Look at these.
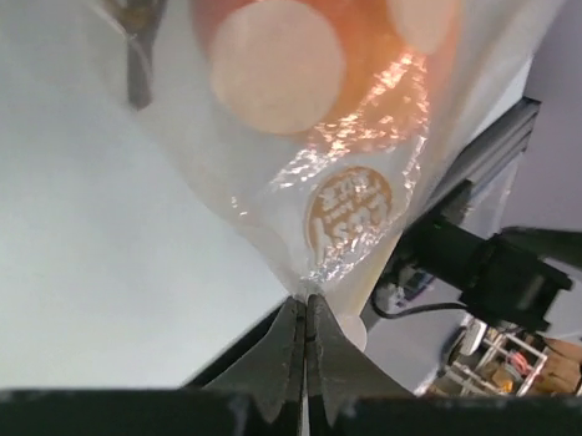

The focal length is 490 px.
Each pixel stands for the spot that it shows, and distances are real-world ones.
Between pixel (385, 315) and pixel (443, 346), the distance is 46.3 centimeters.
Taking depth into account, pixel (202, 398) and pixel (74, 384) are 24.4 centimeters apart.
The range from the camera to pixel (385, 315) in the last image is 54.3 centimeters.
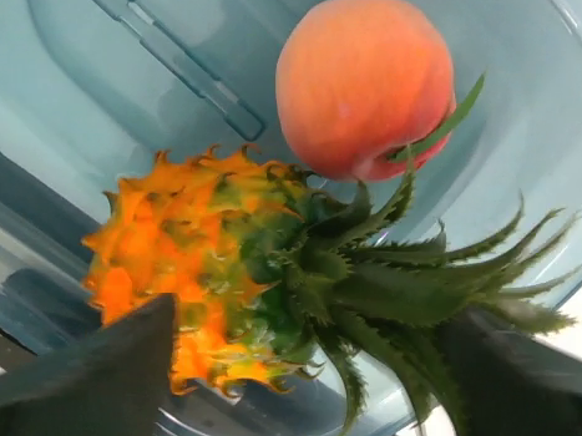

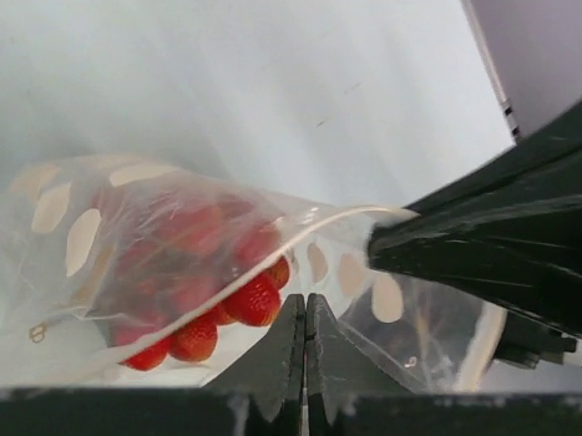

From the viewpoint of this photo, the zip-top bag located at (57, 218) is 32.0 centimeters away.
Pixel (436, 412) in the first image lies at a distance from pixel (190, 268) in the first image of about 25.1 centimeters.
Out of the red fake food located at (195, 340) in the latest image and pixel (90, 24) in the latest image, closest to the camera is the red fake food located at (195, 340) in the latest image.
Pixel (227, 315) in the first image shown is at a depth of 32.3 centimeters.
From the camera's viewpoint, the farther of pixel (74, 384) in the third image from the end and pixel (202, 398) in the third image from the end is pixel (74, 384) in the third image from the end.
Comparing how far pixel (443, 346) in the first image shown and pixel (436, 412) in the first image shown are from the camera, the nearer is pixel (436, 412) in the first image shown.
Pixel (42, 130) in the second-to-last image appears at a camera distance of 26.1 centimeters.
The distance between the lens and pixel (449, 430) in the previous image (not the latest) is 28.3 centimeters.
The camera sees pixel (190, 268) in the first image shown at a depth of 27.4 centimeters.
